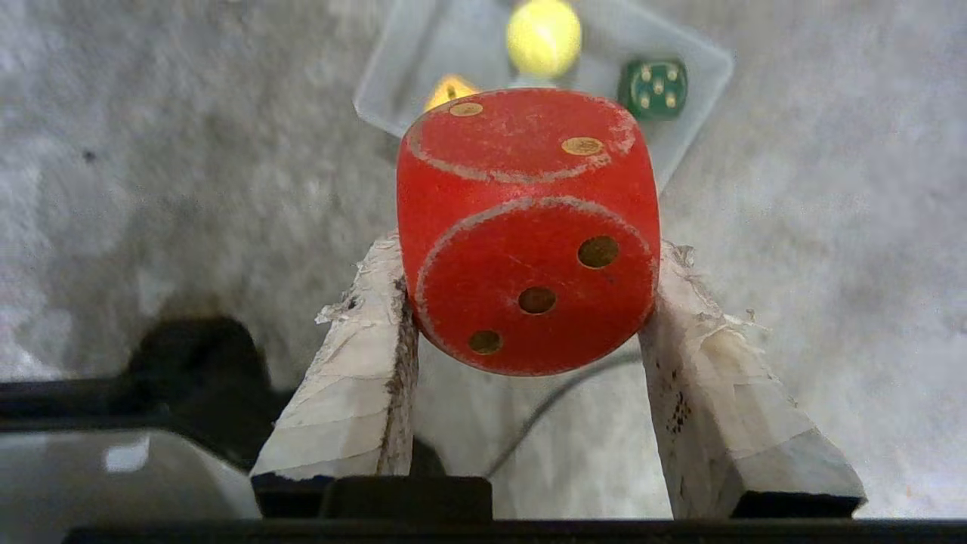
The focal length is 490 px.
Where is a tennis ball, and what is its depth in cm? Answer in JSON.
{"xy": [545, 25], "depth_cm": 40.6}
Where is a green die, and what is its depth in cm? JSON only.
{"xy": [653, 88], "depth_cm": 40.5}
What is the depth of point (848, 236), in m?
0.487
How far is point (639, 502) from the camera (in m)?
0.577
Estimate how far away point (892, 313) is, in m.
0.512
